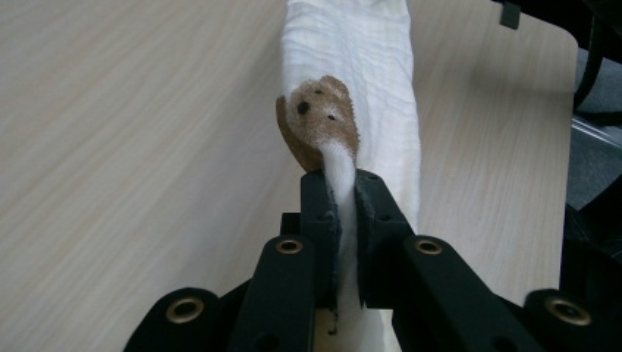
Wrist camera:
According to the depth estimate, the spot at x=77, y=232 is 21 cm from the camera.
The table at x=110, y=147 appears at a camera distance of 24 cm.
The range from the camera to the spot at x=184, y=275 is 21 cm.
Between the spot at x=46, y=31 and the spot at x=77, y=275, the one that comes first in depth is the spot at x=77, y=275.
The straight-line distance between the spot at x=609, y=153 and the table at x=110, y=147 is 152 cm.
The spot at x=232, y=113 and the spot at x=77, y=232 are 14 cm apart.
